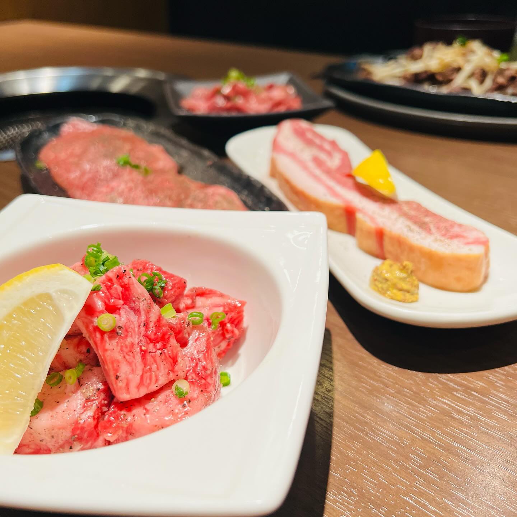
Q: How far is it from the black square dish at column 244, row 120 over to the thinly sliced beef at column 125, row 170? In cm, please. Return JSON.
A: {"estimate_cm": 13.4}
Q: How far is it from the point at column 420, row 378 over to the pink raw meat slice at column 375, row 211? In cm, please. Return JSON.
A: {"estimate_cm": 11.1}
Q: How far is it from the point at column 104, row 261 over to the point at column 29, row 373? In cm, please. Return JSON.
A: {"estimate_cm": 5.7}
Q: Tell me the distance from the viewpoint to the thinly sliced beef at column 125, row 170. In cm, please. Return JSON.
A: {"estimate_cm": 41.7}
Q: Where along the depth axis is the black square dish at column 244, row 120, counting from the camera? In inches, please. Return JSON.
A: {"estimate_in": 20.2}
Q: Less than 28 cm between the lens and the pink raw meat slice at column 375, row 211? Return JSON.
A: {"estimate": false}
